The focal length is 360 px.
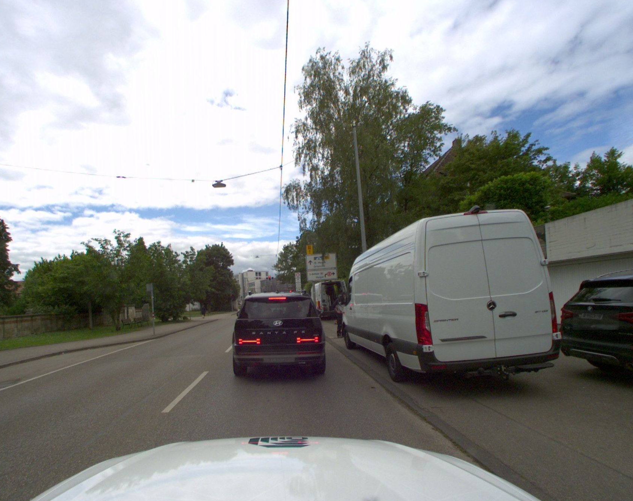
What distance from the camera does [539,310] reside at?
5390 mm

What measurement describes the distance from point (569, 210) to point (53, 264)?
33.6 metres

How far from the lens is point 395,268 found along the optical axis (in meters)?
6.35

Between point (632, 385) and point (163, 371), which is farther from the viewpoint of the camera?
point (163, 371)

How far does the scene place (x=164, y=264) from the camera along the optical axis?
102ft

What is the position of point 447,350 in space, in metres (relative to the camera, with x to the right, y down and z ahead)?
(1.80, 1.40, 5.19)

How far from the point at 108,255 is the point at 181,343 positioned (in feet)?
43.1

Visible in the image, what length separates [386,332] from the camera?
265 inches

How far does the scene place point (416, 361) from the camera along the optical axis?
541cm

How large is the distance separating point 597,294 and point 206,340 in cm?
1260

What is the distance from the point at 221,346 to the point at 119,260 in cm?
1391

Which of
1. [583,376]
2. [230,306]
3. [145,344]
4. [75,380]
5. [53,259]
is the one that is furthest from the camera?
[230,306]

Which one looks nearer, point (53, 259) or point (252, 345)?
point (252, 345)

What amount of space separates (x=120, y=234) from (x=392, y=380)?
2125 cm

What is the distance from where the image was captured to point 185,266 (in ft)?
114

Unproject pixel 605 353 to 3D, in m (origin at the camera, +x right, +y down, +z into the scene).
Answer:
(4.01, 1.46, 5.48)

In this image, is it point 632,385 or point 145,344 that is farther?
point 145,344

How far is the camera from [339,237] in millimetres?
21678

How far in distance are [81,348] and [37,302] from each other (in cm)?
1671

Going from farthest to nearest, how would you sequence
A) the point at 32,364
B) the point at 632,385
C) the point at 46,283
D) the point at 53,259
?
the point at 53,259, the point at 46,283, the point at 32,364, the point at 632,385

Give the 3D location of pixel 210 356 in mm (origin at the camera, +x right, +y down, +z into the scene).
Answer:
(-2971, 2899, 9549)

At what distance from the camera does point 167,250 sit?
31.9m

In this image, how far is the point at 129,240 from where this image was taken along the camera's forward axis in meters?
22.7
